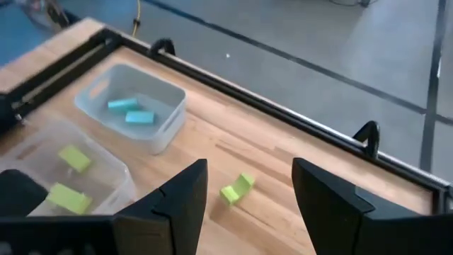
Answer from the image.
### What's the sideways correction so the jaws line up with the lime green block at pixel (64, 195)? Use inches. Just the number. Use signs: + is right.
-11.8

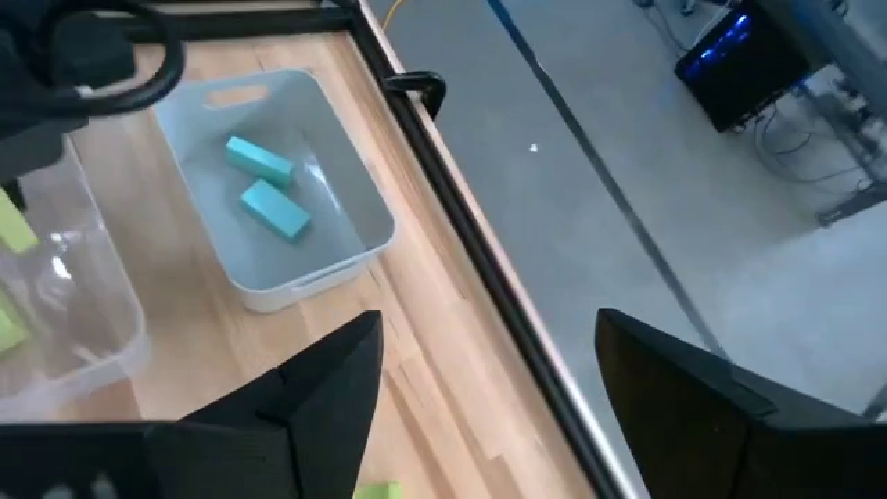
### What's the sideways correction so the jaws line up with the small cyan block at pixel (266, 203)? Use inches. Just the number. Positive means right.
-7.3

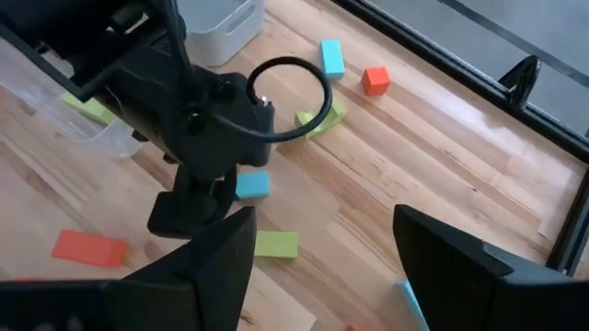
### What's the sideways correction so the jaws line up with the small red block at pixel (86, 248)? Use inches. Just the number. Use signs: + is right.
-9.9

